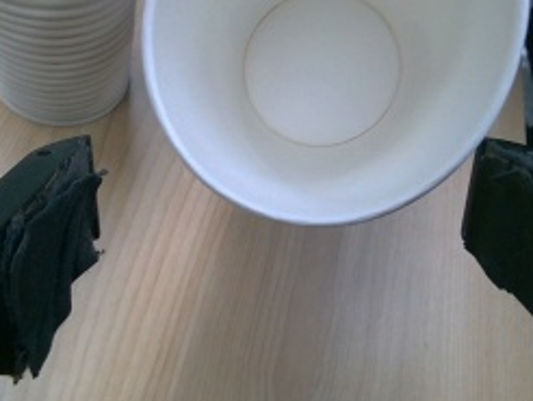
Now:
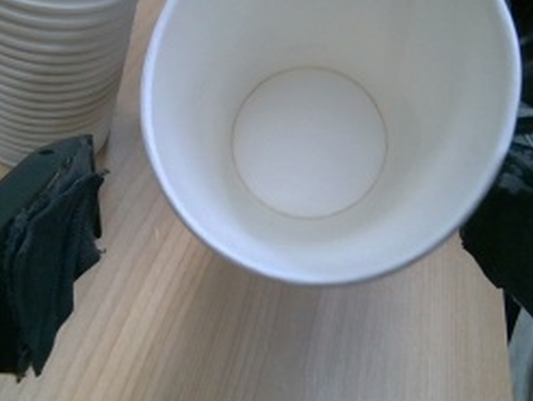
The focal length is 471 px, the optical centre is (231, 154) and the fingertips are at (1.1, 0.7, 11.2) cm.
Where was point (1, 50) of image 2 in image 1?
[12, 20]
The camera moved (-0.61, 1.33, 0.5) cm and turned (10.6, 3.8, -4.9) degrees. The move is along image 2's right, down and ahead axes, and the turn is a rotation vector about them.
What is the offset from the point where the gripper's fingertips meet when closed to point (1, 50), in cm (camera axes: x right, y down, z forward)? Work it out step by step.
Same point in image 1: (12, 20)
Lens distortion: small
With the camera's turn undone = (12, 20) rotated by (-10.6, -3.8, 4.9) degrees = (-9, 88)
Disparity in y = 88 − 50 = 38 px
Pixels from centre = 88 − 154 = -66 px
Depth = (focal length × move down − pixels from centre × move ahead) / disparity = (471 × 1.33 − (-66) × 0.5) / 38 = (626.43 − (-33)) / 38 = 659.43 / 38 = 17.4 cm
Right of the camera = (x − centre x) × depth / focal length = (1 − 231) × 17.4 / 471 = -8.5 cm
Down from the camera = (y − centre y) × depth / focal length = (50 − 154) × 17.4 / 471 = -3.8 cm
From the fingertips = (right, down, depth) − fingertips = (-8.5, -3.8, 17.4) − (1.1, 0.7, 11.2) = (-9.6, -4.5, 6.2) cm
If I closed now, would that point be between the fingertips? no
